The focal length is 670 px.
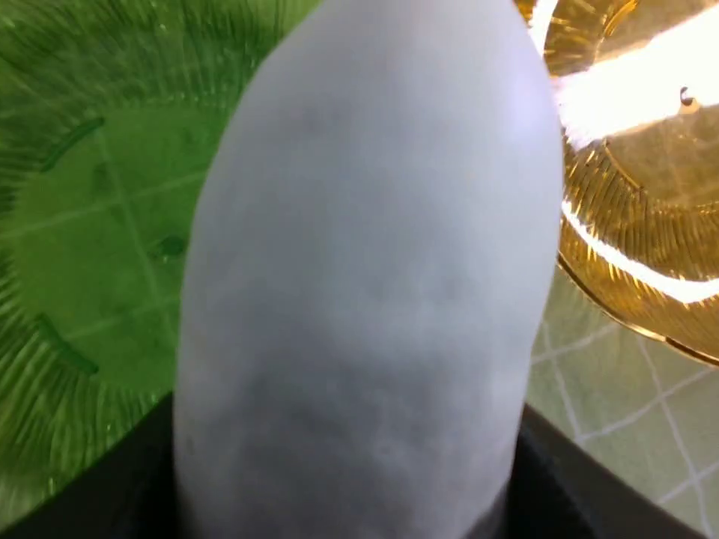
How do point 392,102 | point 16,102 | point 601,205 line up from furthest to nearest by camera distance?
point 601,205
point 16,102
point 392,102

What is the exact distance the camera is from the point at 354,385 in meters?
0.076

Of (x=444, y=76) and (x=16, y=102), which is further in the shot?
(x=16, y=102)

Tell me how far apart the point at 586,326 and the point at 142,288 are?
18.9 centimetres

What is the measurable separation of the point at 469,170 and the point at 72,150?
20.5cm

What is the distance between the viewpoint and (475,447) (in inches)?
3.32

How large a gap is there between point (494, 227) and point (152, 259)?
0.194 meters

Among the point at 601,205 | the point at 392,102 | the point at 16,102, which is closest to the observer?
the point at 392,102

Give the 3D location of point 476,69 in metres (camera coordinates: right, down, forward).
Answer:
(0.013, -0.022, 0.077)

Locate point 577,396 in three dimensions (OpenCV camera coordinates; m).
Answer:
(0.095, 0.055, 0.300)

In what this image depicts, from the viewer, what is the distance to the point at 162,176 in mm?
252

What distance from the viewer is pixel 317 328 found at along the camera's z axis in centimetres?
7.5

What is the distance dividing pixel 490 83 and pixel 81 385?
206mm

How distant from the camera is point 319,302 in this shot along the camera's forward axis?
0.075 m

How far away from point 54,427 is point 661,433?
25.7 cm

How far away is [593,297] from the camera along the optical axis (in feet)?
0.901

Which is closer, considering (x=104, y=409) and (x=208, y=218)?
(x=208, y=218)

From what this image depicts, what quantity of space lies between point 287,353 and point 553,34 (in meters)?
0.277

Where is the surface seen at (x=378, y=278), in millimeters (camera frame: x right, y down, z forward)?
(2, 1, 75)

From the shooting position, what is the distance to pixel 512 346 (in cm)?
8.4

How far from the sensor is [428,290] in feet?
0.250

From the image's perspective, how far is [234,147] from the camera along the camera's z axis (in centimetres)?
8.2
